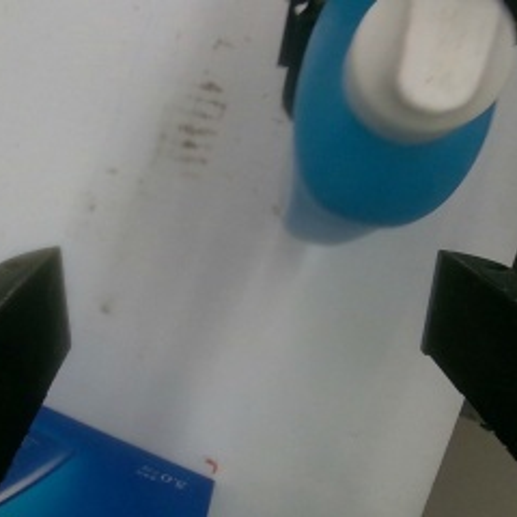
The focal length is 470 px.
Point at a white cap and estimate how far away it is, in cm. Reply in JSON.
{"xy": [429, 57], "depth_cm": 10.0}
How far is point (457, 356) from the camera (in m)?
0.092
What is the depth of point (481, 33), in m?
0.101
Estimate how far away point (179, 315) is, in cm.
34.2
